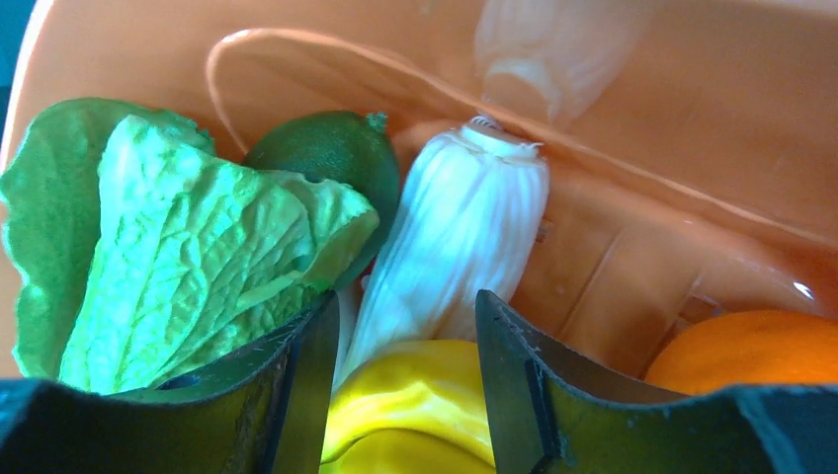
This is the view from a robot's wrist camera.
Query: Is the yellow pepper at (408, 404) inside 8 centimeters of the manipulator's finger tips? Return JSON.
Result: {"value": true}
